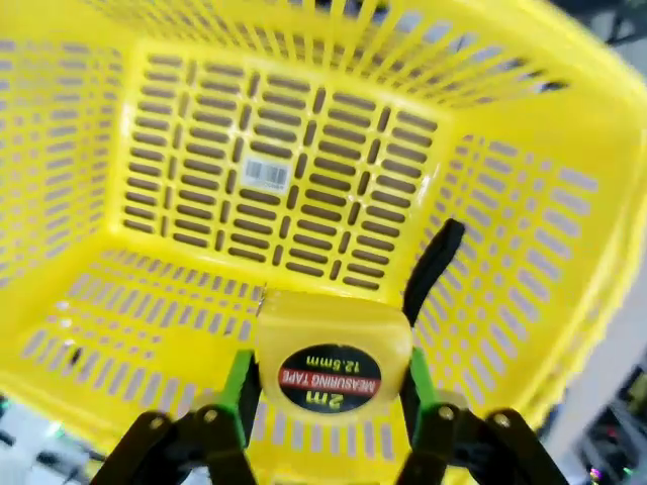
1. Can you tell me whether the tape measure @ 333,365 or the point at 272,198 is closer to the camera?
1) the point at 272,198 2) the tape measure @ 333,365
2
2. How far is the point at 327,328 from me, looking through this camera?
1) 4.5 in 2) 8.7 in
1
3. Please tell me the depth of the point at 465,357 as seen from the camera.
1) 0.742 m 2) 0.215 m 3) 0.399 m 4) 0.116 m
2
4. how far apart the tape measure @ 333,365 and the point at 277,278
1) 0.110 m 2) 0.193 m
2
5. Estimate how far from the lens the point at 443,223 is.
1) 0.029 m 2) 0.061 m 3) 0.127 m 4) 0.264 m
4
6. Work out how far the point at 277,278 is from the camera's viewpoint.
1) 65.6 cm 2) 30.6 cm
2
